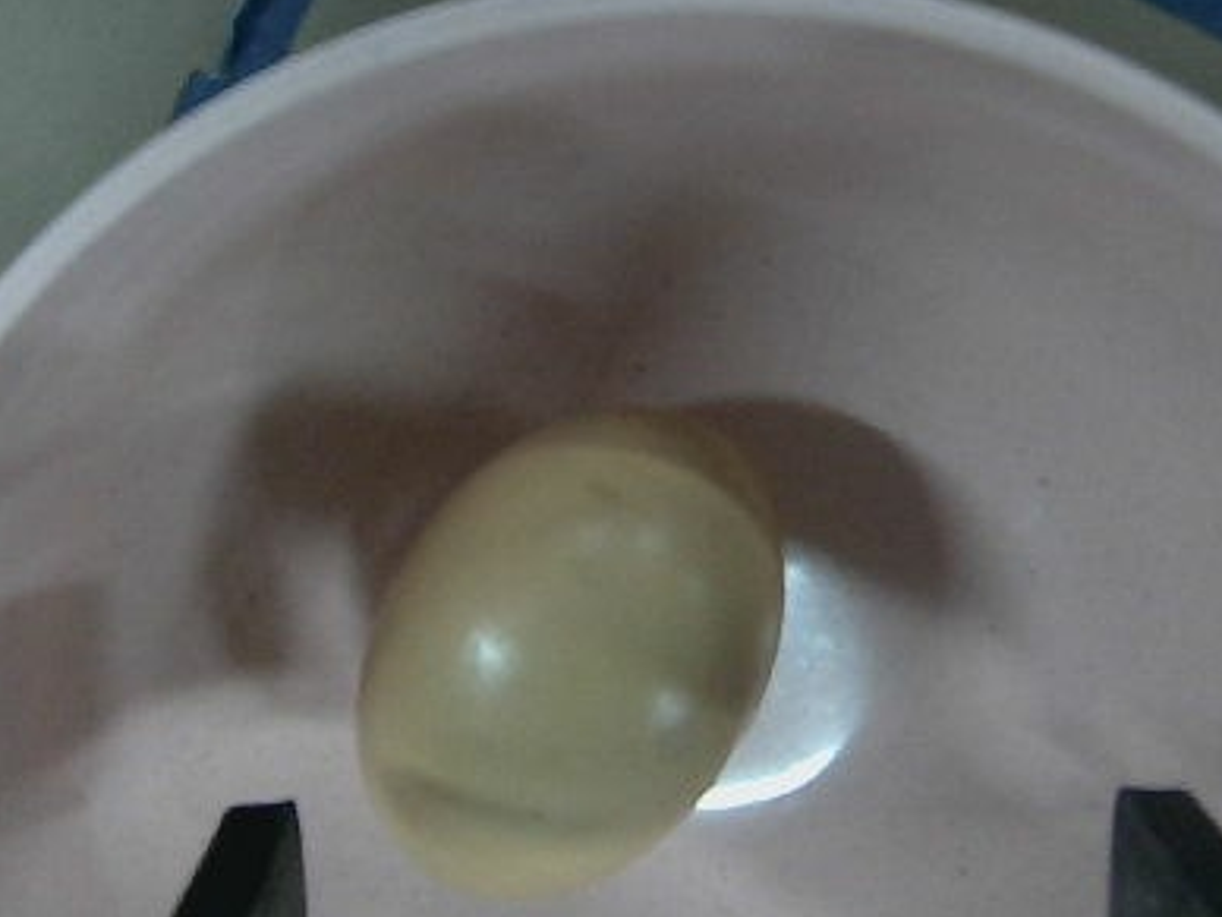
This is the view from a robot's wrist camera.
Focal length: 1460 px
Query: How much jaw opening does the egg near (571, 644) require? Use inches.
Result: Close to 1.6 inches.
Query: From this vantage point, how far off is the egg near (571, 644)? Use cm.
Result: 14.8 centimetres, roughly.
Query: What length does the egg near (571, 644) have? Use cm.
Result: 5.5 centimetres or so.
